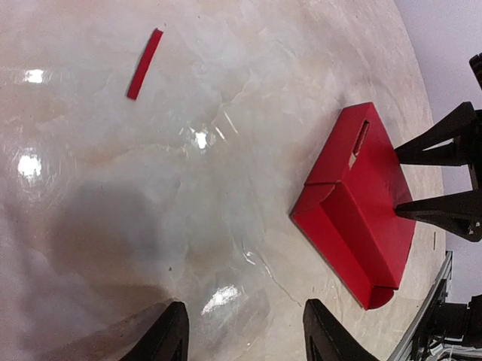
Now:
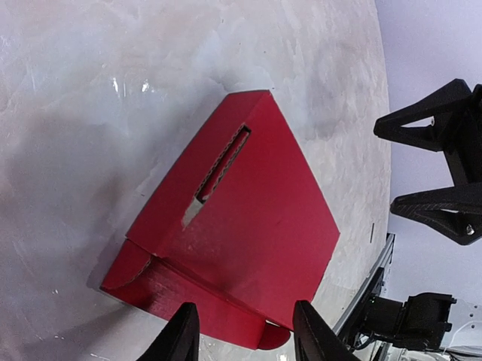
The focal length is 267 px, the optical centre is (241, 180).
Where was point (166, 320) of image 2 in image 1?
[319, 259]
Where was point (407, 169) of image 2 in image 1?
[456, 186]
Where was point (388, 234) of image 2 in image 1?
[447, 251]
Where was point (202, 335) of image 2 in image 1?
[336, 281]
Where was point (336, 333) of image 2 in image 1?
[412, 331]
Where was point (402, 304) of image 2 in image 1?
[466, 305]
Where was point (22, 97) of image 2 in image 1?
[250, 87]
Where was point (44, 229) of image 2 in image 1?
[262, 169]
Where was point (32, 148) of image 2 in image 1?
[257, 118]
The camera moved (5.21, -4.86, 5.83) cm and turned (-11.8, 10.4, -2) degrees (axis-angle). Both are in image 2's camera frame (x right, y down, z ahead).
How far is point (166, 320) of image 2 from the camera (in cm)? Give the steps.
In image 1: (319, 259)
Lens distortion: too large to triangulate
Depth ≈ 10.8 cm
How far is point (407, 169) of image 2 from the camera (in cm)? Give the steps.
In image 1: (456, 186)
Lens distortion: too large to triangulate
Depth ≈ 44.4 cm
